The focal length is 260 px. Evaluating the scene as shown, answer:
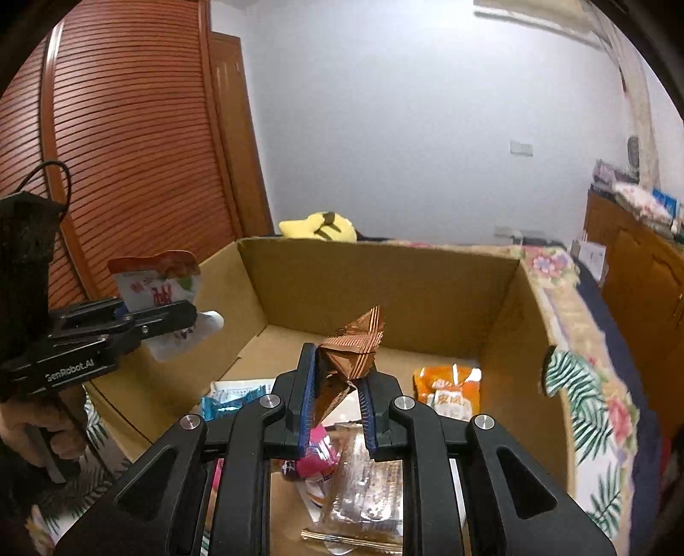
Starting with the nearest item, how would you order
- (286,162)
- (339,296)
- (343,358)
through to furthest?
(343,358) → (339,296) → (286,162)

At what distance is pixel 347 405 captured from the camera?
22.6cm

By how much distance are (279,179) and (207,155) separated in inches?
46.95

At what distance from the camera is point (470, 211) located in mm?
1652

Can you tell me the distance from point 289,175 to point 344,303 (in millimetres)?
1962

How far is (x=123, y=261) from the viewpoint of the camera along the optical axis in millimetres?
130

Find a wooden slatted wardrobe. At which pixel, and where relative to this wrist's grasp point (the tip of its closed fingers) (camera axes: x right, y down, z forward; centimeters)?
[128, 150], offset (-65.8, -46.1, 43.2)

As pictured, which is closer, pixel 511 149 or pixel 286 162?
pixel 511 149

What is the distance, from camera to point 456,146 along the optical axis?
1442 mm

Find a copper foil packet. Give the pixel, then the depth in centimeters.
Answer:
[355, 351], 9.5 centimeters

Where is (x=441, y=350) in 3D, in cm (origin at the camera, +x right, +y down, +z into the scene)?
(11.7, 7.3, 26.6)

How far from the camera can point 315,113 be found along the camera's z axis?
1.64m

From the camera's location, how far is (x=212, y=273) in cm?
27.3

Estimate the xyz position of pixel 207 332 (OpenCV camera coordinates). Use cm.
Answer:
(-9.9, 3.8, 18.5)

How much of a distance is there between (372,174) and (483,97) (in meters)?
1.00

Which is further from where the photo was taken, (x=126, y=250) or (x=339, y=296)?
(x=126, y=250)

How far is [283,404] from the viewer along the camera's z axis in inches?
3.03

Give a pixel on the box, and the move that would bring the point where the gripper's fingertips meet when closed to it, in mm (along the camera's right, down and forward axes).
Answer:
(385, 291), offset (49, -29, 129)

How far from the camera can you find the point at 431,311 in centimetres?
24.8

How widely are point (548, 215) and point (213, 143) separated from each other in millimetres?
2123
